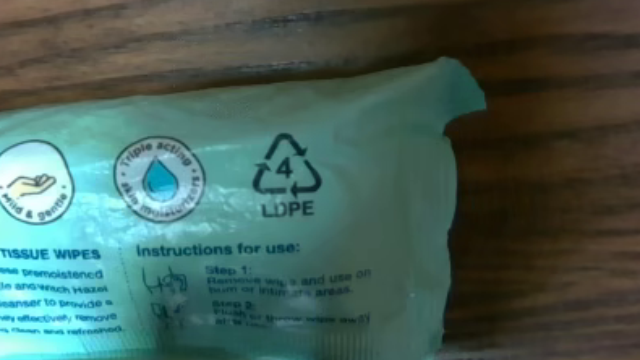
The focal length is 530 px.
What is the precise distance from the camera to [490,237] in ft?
0.31

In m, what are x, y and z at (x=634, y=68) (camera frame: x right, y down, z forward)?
(0.045, -0.016, 0.084)

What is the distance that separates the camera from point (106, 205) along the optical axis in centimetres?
7.3

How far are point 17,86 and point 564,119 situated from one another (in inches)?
3.74

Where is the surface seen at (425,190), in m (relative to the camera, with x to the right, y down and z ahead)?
(0.015, 0.002, 0.082)

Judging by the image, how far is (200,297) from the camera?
7.9cm

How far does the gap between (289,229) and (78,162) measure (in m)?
0.03

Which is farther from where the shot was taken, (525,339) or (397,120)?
(525,339)

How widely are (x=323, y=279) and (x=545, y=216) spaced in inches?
1.55

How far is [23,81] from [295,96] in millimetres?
54

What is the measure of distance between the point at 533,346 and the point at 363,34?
63 mm

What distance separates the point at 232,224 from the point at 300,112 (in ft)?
0.06

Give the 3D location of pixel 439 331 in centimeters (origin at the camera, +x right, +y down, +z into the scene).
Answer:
(2.0, 2.6, 9.4)

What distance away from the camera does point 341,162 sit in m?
0.07

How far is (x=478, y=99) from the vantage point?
0.09m

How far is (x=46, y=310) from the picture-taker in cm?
7.9

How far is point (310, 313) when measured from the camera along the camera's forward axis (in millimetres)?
81

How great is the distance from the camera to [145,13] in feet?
0.29

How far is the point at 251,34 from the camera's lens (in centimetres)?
8.7

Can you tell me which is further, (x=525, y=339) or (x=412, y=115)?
(x=525, y=339)
